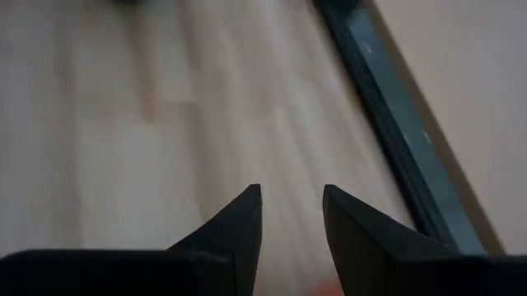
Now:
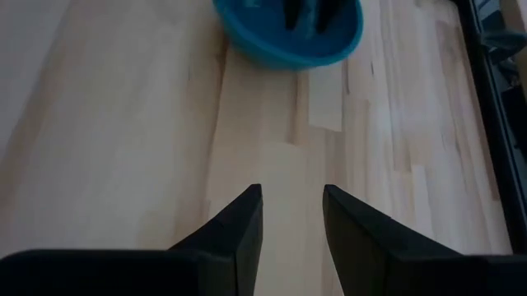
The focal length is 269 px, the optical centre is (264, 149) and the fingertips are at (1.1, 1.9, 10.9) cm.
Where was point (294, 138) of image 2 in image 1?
[151, 114]
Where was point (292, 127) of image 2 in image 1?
[146, 100]
